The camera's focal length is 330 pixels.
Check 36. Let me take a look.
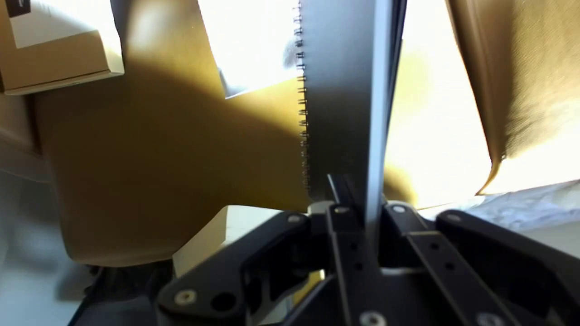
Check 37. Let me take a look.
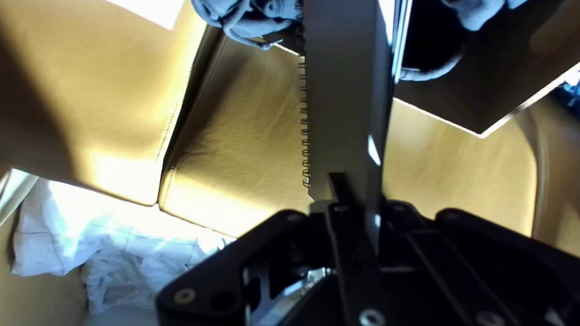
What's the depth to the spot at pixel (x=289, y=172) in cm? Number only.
44.6
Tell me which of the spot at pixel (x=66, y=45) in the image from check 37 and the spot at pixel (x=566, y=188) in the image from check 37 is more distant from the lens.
spot at pixel (x=566, y=188) in the image from check 37
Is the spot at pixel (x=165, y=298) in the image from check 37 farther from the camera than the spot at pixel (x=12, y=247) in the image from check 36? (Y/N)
N
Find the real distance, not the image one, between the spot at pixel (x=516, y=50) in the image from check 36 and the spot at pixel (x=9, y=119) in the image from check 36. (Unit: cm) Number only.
63.6
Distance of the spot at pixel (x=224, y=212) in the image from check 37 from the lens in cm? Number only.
45.9
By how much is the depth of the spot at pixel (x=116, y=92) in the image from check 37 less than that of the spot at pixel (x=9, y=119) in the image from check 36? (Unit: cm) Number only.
6.1
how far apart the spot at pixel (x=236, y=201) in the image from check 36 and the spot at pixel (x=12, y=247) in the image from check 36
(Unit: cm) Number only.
185.6
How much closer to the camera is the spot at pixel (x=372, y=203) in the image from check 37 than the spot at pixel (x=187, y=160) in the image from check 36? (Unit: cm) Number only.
29.5
